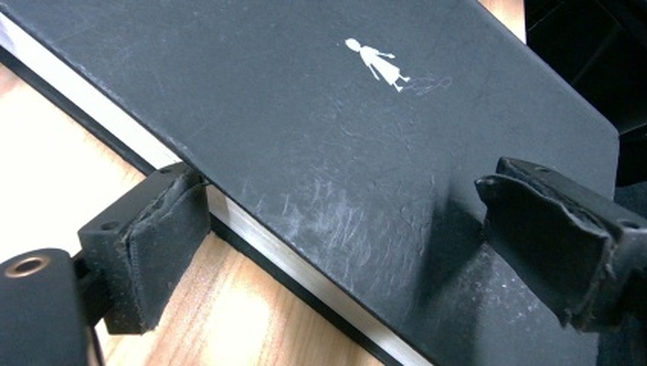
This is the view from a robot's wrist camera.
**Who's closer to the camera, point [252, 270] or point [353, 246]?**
point [353, 246]

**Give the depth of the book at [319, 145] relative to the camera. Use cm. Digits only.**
8.8

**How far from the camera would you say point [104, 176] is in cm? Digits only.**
9.9

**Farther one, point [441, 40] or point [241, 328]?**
point [441, 40]

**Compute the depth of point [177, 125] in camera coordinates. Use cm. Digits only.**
7.2

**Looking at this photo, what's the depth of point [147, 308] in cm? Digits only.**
6.1

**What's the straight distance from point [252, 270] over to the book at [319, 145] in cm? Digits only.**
4.7

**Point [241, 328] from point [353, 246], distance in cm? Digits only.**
4.6

